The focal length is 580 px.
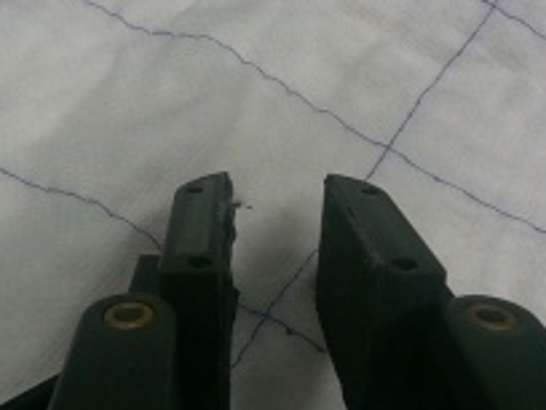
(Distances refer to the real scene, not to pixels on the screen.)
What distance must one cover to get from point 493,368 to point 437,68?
0.092 metres

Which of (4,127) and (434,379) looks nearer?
(434,379)

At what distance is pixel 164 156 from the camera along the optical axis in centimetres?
12.4

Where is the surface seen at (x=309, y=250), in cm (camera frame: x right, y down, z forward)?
(0.7, 0.9, 11.7)

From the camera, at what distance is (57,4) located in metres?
0.140

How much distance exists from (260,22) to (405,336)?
9.2 centimetres

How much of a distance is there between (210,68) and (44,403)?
0.091 meters

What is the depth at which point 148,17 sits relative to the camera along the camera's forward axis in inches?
5.52

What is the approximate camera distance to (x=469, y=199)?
0.125m

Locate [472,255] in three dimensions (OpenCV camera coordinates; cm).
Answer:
(3.9, 1.0, 11.9)

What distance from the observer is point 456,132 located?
132 millimetres

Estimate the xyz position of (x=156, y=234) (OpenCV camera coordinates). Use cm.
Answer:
(-2.4, 0.6, 11.5)

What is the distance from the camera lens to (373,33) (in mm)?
143

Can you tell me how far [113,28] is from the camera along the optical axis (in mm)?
138

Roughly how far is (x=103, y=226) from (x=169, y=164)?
0.064 feet

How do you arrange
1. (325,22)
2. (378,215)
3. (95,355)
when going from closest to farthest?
(95,355) < (378,215) < (325,22)

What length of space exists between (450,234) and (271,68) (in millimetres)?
54

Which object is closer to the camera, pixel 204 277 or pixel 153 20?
pixel 204 277

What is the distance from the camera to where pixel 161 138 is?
126 mm

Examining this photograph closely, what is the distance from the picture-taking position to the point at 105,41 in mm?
136

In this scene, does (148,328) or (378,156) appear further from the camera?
(378,156)

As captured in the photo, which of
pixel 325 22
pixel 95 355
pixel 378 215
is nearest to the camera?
pixel 95 355

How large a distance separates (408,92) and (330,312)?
0.213 ft
